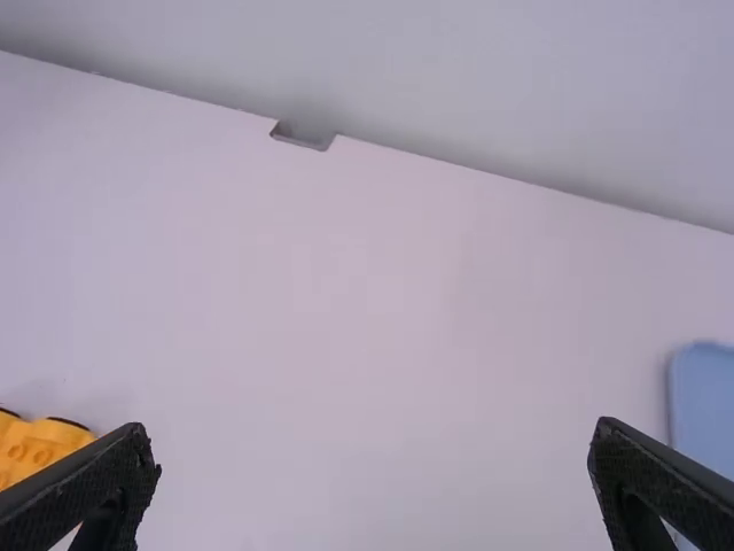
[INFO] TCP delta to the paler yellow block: 19.8 cm left, 12.7 cm down, 12.1 cm forward
